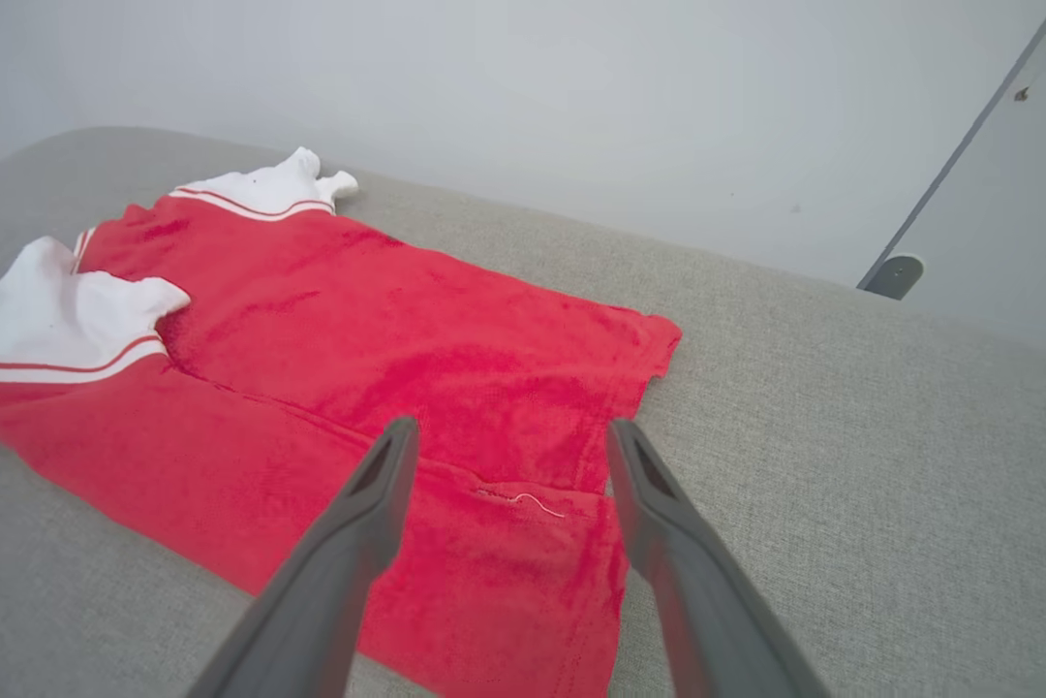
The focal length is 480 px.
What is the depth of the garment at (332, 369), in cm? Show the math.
True span ≈ 23.6 cm
Opposite edges: (233, 582), (393, 239)
Span in pixels = √((393 - 233)² + (582 - 239)²) = 378 px
Distance = focal length × true span / span in pixels = 480 × 23.6 / 378 = 30.0 cm
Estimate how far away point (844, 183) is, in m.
0.475
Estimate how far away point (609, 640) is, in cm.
19.5
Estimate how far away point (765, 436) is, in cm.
27.1
